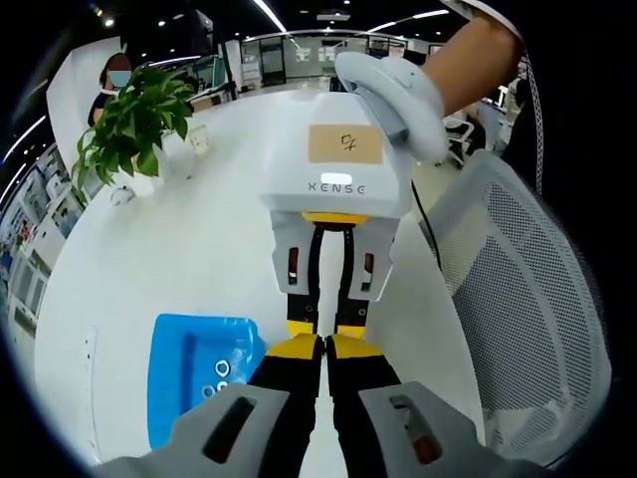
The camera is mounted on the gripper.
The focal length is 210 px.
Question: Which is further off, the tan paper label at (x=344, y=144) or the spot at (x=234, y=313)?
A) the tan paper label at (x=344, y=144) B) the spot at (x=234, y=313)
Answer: B

